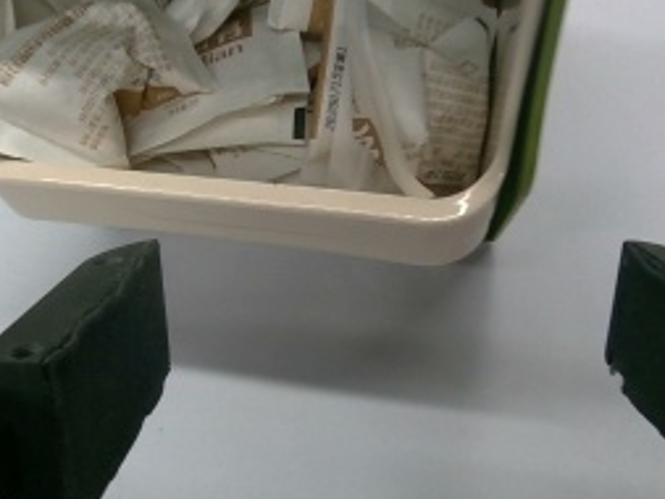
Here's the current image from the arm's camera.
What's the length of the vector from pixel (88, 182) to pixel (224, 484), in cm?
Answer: Looks like 8.5 cm.
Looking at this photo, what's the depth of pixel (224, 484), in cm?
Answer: Around 15.3 cm.
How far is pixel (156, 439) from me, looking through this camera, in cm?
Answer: It's about 16.2 cm away.
